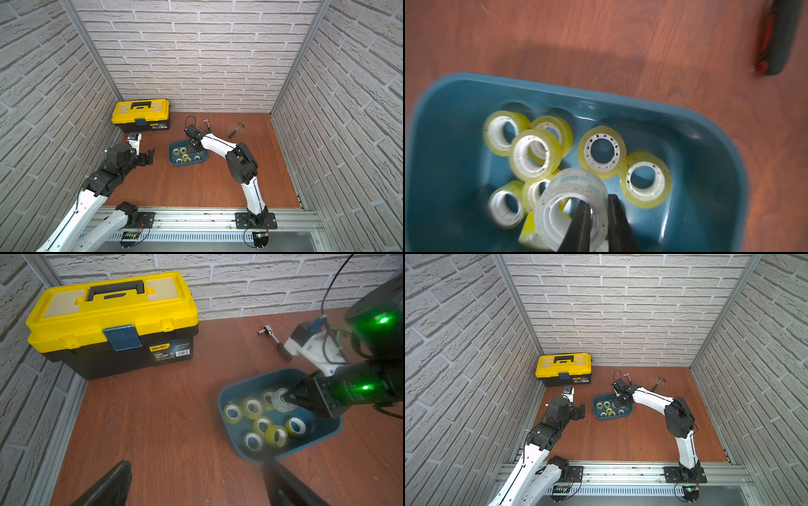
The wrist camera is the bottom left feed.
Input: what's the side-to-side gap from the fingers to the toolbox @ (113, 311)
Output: left by 7.0 in
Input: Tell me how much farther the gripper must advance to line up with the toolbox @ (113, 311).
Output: around 10.4 in
